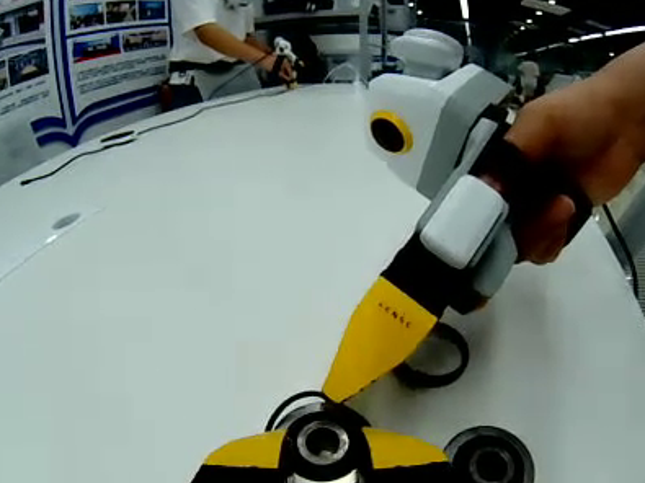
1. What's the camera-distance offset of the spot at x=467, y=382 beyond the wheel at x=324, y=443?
About 0.041 m
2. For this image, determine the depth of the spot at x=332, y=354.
About 0.176 m
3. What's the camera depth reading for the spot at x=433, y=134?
About 0.158 m
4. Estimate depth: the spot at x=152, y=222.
About 0.321 m
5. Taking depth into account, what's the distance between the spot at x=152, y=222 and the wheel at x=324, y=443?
About 0.286 m
